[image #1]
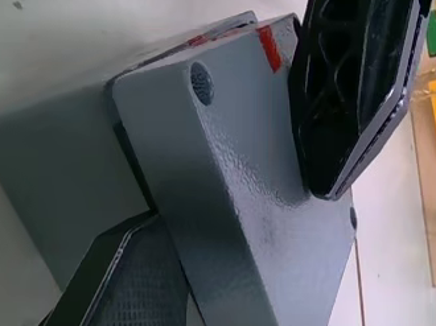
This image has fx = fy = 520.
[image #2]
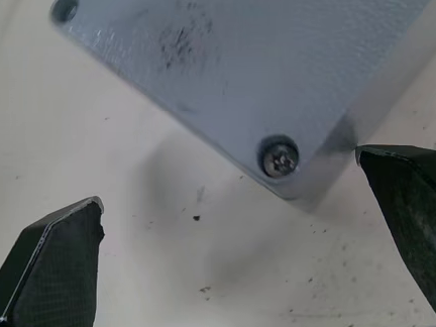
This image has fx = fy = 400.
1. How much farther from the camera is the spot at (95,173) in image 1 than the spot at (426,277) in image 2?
24 mm.
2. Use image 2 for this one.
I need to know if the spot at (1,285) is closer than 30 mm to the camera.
No.
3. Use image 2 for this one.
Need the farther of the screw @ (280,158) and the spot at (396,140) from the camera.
The spot at (396,140).
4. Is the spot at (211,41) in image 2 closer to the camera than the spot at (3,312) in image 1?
Yes.
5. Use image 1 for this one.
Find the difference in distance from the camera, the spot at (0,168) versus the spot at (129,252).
33 mm.
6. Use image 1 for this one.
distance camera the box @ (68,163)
106 mm.
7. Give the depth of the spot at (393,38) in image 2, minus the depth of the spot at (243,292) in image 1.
-24 mm.
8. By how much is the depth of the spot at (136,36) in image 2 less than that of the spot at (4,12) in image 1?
37 mm.
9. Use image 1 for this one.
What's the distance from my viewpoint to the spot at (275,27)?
119 mm.
